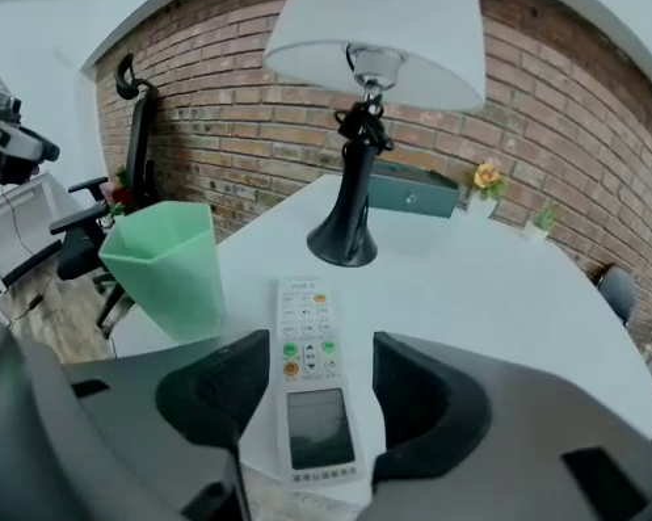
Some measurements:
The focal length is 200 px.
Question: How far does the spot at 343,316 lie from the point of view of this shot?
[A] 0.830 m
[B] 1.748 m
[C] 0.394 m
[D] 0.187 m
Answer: [D]

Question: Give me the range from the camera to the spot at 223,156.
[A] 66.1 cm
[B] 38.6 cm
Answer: [A]

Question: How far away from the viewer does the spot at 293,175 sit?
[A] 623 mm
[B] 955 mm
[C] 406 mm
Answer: [A]

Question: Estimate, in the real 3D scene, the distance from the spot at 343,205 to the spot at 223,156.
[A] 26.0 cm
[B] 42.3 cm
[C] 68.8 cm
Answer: [C]

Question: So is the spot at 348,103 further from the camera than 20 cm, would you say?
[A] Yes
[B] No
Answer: [A]

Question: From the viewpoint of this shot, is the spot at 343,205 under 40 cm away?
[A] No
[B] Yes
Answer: [B]

